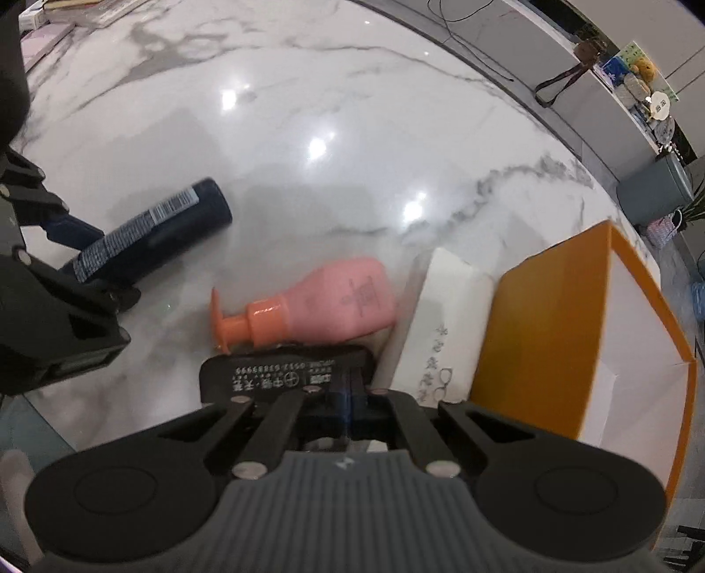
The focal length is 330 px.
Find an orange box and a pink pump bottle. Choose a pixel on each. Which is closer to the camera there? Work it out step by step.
Orange box: at (573, 335), depth: about 14.3 cm
Pink pump bottle: at (339, 300), depth: about 17.4 cm
Comparison: 14.3 < 17.4
Closer to the camera: orange box
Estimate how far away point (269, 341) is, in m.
0.17
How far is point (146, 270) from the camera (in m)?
0.17
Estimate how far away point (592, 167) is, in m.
1.12
